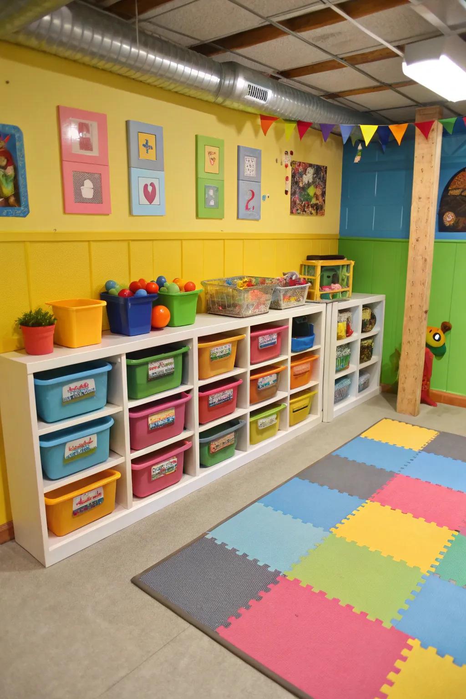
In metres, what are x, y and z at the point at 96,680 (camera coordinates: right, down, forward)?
(-0.47, 1.15, 1.82)

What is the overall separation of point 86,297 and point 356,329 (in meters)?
2.52

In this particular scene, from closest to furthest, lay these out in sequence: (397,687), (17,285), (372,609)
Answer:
(397,687)
(372,609)
(17,285)

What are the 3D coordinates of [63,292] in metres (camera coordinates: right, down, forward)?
(-0.90, -0.30, 2.77)

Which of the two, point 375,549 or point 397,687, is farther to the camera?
point 375,549

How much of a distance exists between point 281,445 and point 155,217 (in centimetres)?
183

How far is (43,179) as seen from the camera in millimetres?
2617

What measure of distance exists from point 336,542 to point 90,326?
1.63 m

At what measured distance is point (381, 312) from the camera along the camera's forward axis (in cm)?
485

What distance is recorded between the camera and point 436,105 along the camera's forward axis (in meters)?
3.95

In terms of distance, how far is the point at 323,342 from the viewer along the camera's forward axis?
4129mm

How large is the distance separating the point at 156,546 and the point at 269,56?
2.87m

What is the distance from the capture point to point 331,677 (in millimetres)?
1830

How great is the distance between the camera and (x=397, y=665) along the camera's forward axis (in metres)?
1.88

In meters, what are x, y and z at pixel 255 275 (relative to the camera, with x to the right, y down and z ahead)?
(0.18, -0.59, 4.12)

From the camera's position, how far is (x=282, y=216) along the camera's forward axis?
170 inches

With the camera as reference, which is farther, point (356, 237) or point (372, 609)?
point (356, 237)

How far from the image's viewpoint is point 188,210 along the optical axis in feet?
11.3

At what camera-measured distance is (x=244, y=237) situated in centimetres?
393

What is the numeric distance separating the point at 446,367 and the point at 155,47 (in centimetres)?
352

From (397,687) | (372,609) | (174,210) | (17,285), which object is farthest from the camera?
(174,210)

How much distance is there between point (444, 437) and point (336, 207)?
2.41m

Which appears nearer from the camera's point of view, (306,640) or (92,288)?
(306,640)
